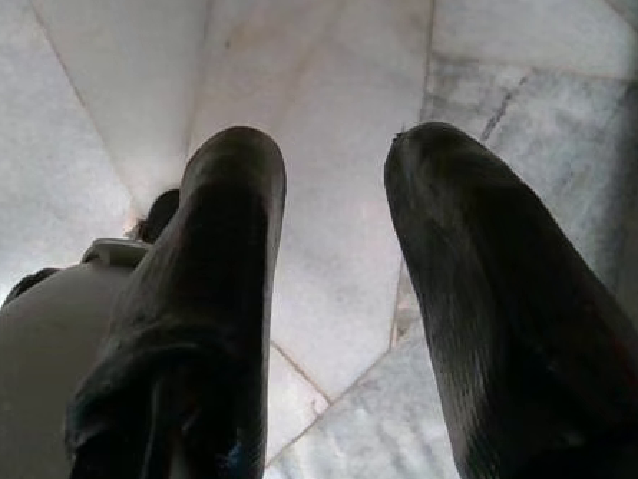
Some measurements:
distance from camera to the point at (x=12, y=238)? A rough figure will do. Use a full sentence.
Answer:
The distance from the camera to the point at (x=12, y=238) is 596 mm.
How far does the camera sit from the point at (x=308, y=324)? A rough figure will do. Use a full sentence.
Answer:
From the viewpoint of this photo, the point at (x=308, y=324) is 665 mm away.
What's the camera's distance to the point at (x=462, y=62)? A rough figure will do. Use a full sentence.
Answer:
From the lens, the point at (x=462, y=62) is about 647 mm away.
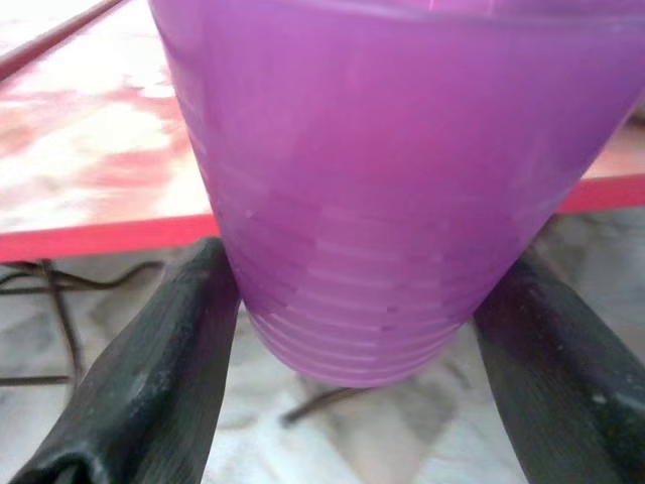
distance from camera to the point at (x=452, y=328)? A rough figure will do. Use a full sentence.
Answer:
The distance from the camera to the point at (x=452, y=328) is 84 mm.
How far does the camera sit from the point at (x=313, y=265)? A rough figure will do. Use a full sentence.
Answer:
From the viewpoint of this photo, the point at (x=313, y=265) is 62 mm away.
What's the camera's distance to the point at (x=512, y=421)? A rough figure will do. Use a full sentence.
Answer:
From the lens, the point at (x=512, y=421) is about 73 mm away.
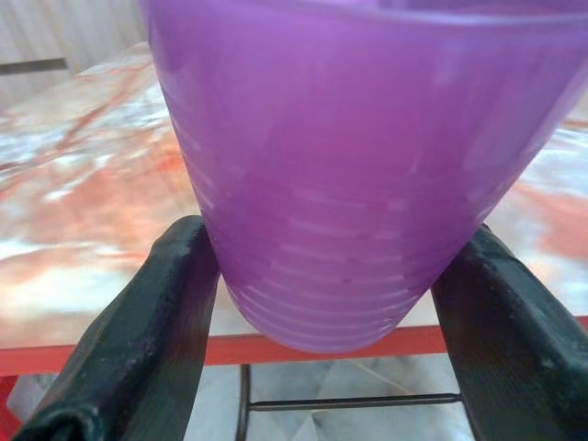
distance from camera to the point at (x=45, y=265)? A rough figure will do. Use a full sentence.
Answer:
The distance from the camera to the point at (x=45, y=265) is 194 mm.
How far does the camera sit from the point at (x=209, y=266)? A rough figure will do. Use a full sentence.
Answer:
From the viewpoint of this photo, the point at (x=209, y=266) is 82 mm away.
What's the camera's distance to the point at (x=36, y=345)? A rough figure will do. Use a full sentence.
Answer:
From the lens, the point at (x=36, y=345) is about 155 mm away.
